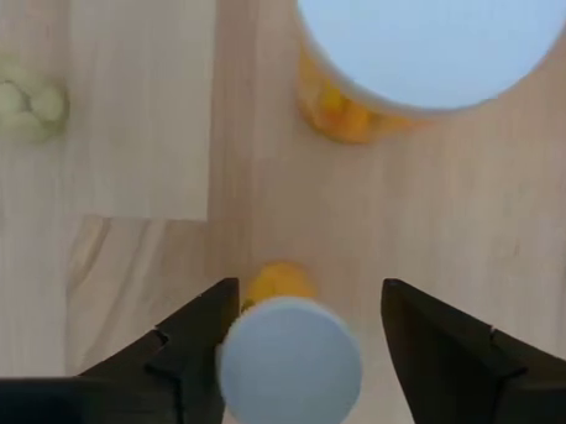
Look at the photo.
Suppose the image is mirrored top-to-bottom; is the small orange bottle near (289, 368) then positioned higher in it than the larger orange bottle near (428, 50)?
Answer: Yes
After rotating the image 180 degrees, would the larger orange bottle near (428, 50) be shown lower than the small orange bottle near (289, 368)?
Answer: Yes
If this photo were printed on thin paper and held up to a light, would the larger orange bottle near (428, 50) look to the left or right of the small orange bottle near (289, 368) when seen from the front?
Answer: Right
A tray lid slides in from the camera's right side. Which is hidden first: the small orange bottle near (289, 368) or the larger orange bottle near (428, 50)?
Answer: The larger orange bottle
